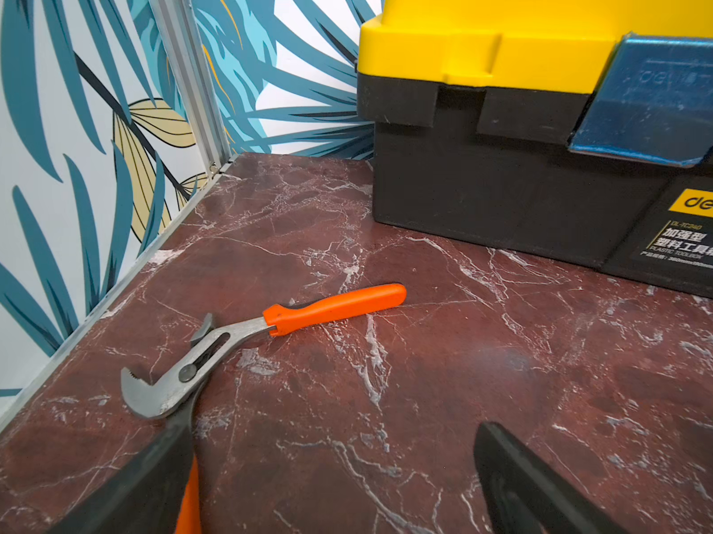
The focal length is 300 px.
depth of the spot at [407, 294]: 25.2 cm.
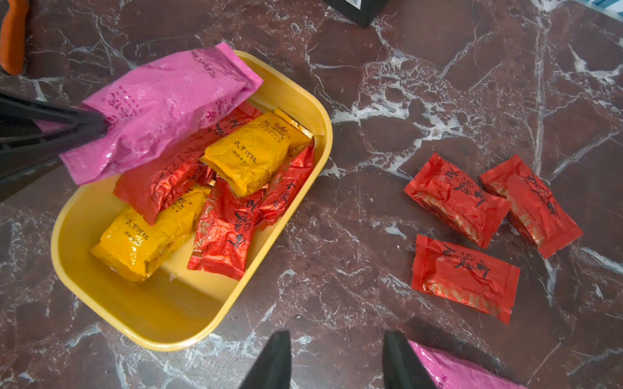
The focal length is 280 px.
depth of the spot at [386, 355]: 9.2 cm.
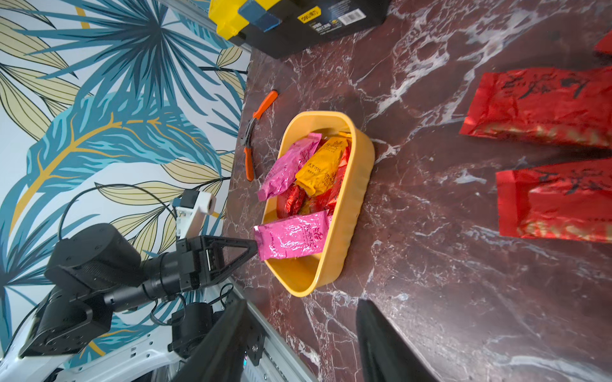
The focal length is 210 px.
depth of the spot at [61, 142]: 52.5 cm.
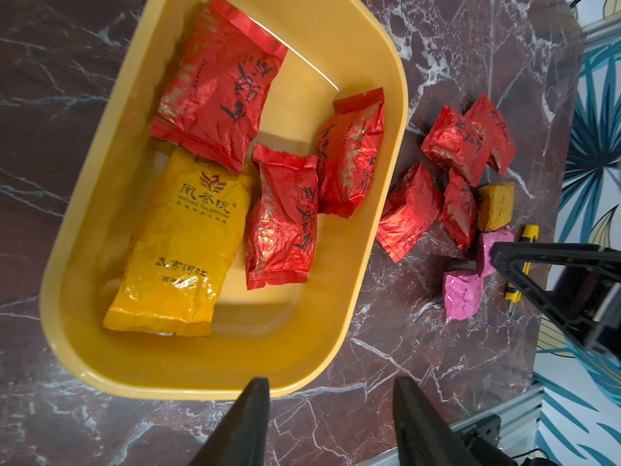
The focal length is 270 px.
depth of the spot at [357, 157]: 20.2 cm.
